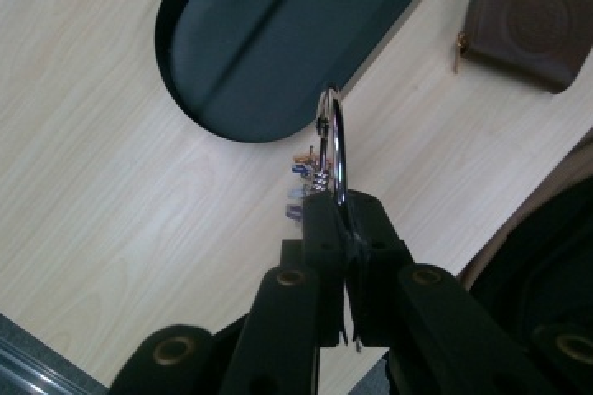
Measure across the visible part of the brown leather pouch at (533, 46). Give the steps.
Actual span ≈ 10.8 cm
Edge pixels: (458, 46), (592, 46)
Span in the image = 592 - 458 = 134 px
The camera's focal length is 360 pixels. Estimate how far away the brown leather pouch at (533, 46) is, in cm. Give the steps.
Depth = focal length * actual span / span in the image = 360 * 10.8 / 134 = 29.0 cm
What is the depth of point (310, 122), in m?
0.316
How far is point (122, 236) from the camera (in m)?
0.326
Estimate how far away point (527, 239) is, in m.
0.390
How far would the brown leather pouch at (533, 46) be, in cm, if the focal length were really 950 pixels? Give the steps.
Depth = focal length * actual span / span in the image = 950 * 10.8 / 134 = 76.6 cm
